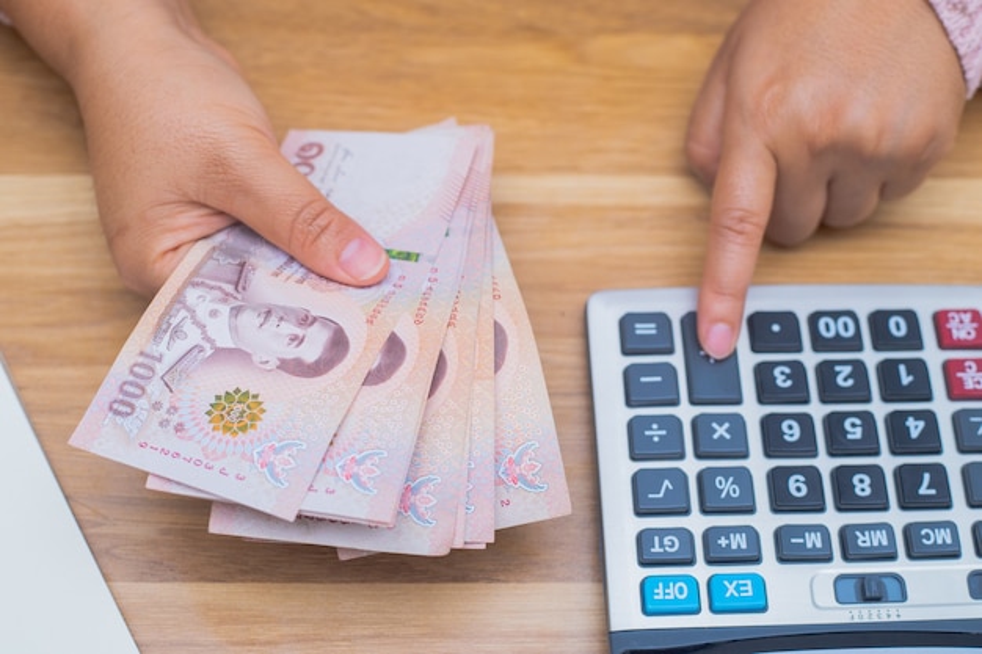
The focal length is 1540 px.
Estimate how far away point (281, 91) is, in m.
0.575
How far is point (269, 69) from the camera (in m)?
0.581
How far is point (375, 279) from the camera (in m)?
0.507
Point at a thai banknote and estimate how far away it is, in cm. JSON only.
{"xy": [432, 443], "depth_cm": 47.9}
